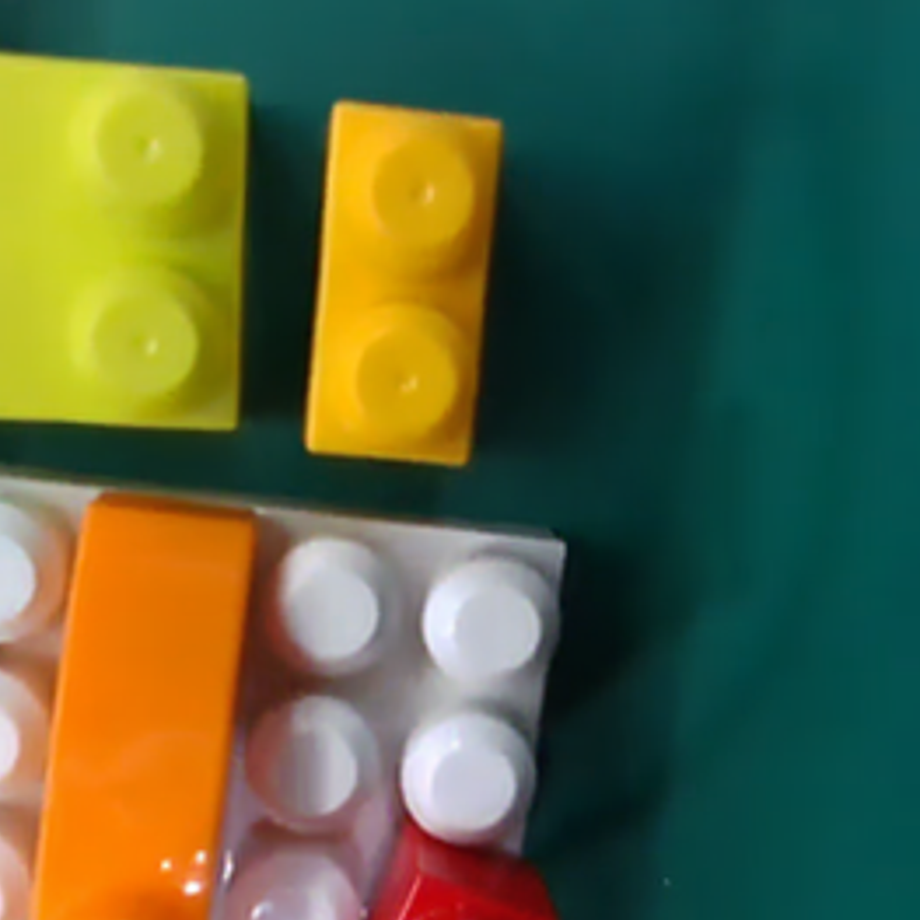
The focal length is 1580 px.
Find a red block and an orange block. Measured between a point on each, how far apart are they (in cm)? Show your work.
Red block: at (460, 918), depth ≈ 29.9 cm
Orange block: at (138, 774), depth ≈ 29.0 cm
Gap in the image plane ≈ 6.5 cm
Depth gap = 29.9 - 29.0 = 0.9 cm
Straight-line distance = √(gap in the image plane² + depth gap²) = √(6.5² + 0.9²) = 6.6 cm
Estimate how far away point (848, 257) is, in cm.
34.7
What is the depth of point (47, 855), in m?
0.29
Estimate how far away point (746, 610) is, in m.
0.36
